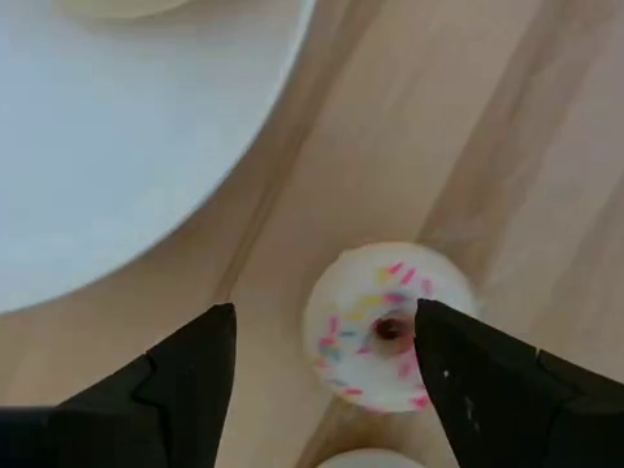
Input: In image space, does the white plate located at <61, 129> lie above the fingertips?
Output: Yes.
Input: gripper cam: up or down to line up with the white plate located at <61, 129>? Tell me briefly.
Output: Up in the wrist-cam view.
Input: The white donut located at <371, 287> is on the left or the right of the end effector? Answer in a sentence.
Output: Pretty sure it's right.
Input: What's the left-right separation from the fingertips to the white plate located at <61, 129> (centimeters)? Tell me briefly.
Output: Should be 7.0 cm left.
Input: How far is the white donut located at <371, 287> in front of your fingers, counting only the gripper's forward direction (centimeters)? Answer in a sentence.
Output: I'd say 0.8 cm.
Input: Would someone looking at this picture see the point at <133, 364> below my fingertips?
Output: Yes.
